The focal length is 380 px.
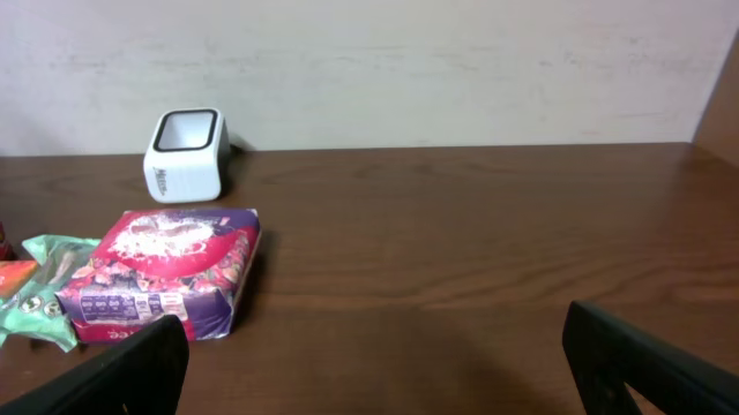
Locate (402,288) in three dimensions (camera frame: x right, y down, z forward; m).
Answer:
(0.033, 0.075, 0.340)

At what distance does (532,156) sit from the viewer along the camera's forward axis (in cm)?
58.0

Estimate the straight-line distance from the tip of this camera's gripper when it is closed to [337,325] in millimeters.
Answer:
221

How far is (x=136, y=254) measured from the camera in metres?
0.291

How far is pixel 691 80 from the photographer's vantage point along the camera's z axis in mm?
567

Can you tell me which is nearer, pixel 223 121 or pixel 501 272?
pixel 501 272

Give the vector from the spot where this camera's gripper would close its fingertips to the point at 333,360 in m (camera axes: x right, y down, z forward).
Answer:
(-0.024, 0.080, 0.183)

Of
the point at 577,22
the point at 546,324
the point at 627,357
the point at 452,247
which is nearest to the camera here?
the point at 627,357

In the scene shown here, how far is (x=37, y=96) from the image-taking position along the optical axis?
0.564 m

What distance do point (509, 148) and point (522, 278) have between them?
0.318m

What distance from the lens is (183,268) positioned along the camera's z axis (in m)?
0.283

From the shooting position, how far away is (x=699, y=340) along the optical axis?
28.5cm

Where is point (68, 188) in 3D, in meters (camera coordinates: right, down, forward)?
(-0.412, -0.024, 0.515)

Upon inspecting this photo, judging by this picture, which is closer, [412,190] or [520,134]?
[412,190]

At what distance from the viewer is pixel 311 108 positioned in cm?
58.0

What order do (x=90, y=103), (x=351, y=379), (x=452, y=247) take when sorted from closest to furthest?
1. (x=351, y=379)
2. (x=452, y=247)
3. (x=90, y=103)

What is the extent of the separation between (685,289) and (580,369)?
0.339 m

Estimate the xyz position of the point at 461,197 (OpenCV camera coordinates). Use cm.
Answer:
(12.1, -1.0, 47.6)

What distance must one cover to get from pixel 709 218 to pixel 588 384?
0.487m

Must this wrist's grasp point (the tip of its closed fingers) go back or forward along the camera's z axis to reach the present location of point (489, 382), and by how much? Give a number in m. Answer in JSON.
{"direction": "forward", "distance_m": 0.165}

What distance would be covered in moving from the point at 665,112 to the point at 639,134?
47 millimetres

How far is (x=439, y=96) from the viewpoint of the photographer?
1.881 ft

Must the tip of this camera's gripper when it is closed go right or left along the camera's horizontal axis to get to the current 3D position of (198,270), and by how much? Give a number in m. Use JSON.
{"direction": "left", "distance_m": 0.127}

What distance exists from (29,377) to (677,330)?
49.0cm

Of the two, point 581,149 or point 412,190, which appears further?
point 581,149

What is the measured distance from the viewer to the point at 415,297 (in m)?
0.330

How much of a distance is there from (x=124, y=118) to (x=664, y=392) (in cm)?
69.5
